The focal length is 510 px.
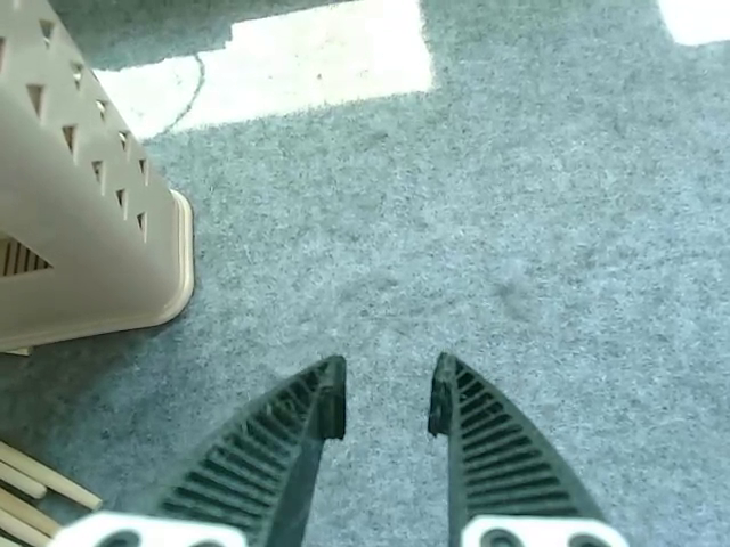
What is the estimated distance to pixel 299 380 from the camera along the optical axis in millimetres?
119

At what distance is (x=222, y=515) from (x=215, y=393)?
0.146 meters

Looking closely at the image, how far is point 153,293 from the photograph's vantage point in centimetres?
21.4

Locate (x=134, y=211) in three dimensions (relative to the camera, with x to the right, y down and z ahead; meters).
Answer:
(-0.092, -0.024, 0.194)

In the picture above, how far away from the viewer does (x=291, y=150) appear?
0.881ft

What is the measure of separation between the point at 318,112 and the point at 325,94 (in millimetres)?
13

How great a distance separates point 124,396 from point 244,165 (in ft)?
0.406

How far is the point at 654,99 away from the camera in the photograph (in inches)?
10.60

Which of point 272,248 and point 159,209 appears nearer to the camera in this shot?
point 159,209

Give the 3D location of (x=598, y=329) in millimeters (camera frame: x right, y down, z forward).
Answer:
(94, 24, 222)

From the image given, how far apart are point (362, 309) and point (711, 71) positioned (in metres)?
0.228

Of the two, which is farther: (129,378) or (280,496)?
(129,378)

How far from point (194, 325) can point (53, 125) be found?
11.0 cm

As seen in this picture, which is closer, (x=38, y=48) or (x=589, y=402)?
(x=38, y=48)

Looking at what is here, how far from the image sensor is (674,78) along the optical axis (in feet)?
0.901

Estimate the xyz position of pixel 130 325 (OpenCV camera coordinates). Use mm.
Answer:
(-110, 22, 228)

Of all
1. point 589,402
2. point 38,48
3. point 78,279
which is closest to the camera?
point 38,48

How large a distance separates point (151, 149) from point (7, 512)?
178mm

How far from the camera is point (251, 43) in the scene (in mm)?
301

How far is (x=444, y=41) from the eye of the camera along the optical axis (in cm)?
29.3

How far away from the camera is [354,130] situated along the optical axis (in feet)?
0.892

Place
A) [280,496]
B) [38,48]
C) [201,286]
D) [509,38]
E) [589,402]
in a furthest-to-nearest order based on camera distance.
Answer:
[509,38] > [201,286] > [589,402] > [38,48] > [280,496]

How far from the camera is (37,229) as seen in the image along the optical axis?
0.155 m
